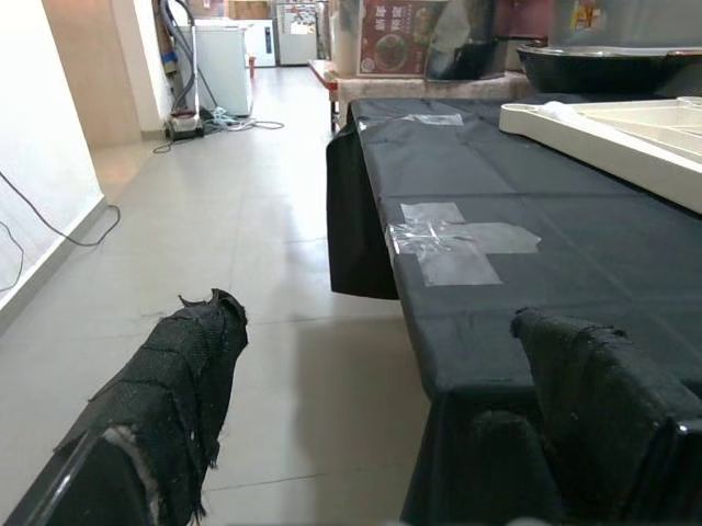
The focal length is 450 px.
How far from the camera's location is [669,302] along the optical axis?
297mm

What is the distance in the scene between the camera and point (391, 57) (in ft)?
3.863

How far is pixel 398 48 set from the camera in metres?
1.168

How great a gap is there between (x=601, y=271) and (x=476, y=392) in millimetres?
168

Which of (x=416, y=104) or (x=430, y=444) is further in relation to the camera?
(x=416, y=104)

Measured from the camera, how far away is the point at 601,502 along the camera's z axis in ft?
0.236

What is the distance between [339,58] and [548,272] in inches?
41.56

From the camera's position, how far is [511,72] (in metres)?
1.256

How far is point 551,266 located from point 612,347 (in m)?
0.285

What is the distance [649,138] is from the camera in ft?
1.782

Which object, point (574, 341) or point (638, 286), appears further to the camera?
point (638, 286)

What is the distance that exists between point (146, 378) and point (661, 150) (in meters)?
0.587

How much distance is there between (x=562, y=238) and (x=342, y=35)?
0.999 m

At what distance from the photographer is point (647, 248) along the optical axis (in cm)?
36.7

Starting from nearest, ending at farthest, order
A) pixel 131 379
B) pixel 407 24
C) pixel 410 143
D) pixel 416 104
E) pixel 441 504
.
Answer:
1. pixel 131 379
2. pixel 441 504
3. pixel 410 143
4. pixel 416 104
5. pixel 407 24

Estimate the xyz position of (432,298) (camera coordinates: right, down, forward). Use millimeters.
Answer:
(52, 24, 308)

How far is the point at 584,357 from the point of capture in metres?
0.079

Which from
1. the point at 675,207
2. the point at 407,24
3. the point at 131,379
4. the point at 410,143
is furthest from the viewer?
the point at 407,24

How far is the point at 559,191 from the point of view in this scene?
47.8 centimetres

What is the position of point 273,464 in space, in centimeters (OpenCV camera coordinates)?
(-17.3, 42.0, 93.5)

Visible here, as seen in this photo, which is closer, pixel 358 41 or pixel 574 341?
pixel 574 341

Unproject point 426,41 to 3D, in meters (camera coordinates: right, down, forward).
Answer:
(0.181, -0.577, 1.162)

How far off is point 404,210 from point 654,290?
0.215 meters
